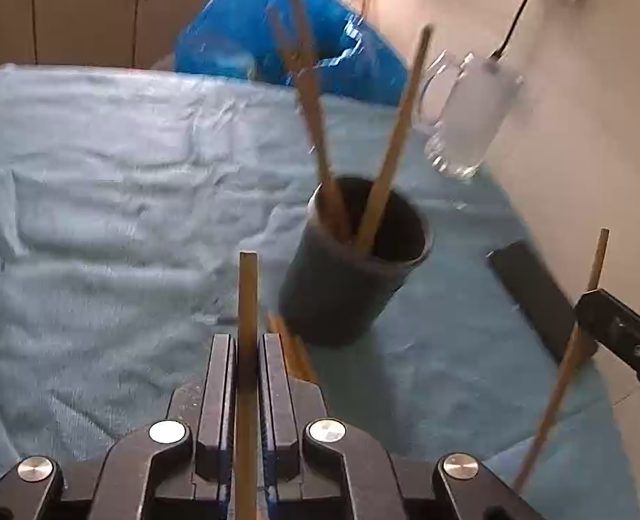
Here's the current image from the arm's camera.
Q: Does the gap between the lens and point column 372, row 453 exceed 6in? (Y/N)
A: N
Q: Figure out whether point column 270, row 90 or point column 250, row 369 is nearer the camera.
A: point column 250, row 369
Q: How far is point column 165, row 378 from me, looking through this camera, in inches?
A: 10.1
Q: How distant is point column 165, row 378 from point column 372, row 453, in inches?
A: 8.5
Q: Quick sanity check: point column 117, row 56 more than 100in out from the camera? (Y/N)
A: N
Q: Which is nearer in depth, point column 350, row 340 or point column 130, row 342?
A: point column 130, row 342
